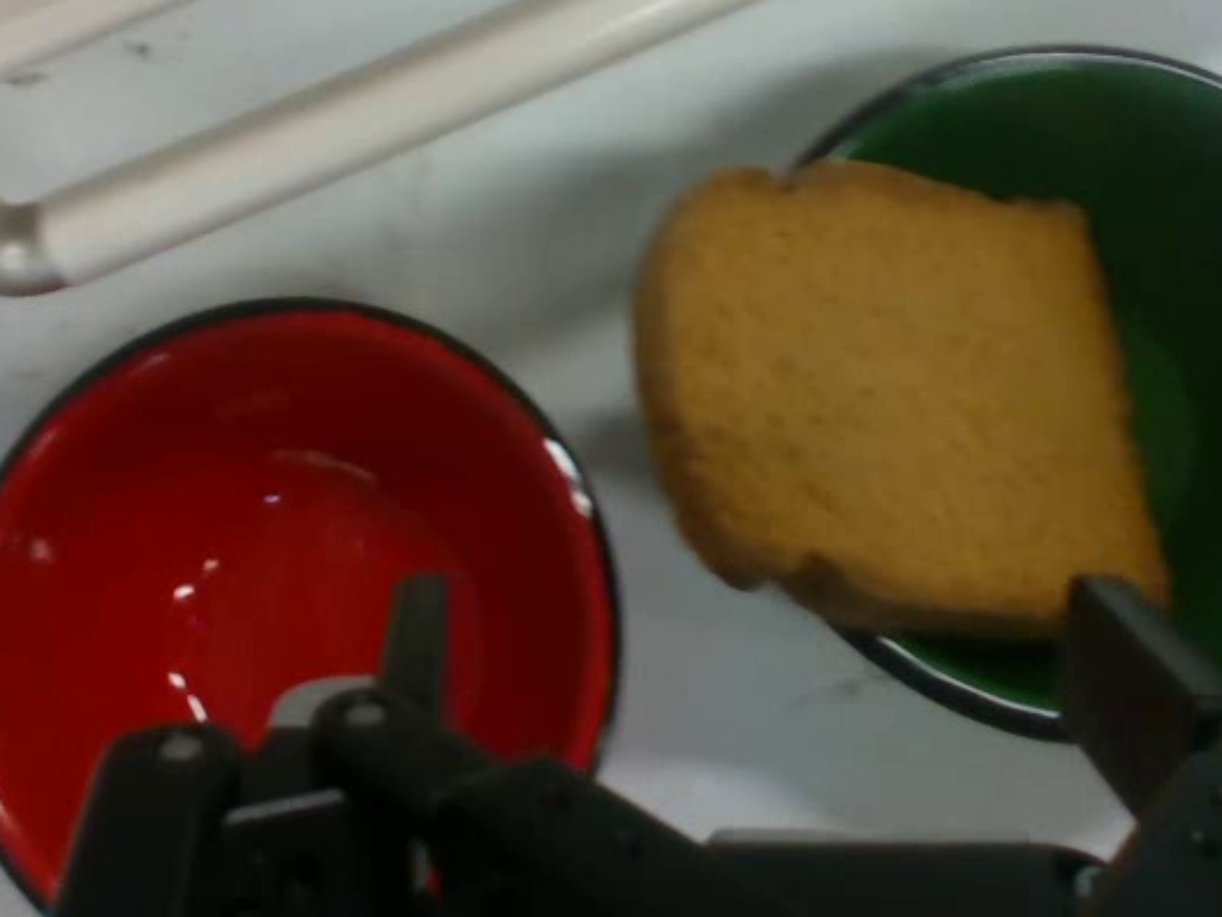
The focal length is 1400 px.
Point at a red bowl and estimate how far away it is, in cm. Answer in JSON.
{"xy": [190, 547], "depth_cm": 37.0}
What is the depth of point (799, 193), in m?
0.305
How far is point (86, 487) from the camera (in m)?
0.344
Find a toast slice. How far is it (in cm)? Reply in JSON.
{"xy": [878, 362], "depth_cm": 30.7}
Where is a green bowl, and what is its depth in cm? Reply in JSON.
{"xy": [1130, 135], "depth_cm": 33.8}
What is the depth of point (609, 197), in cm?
39.8
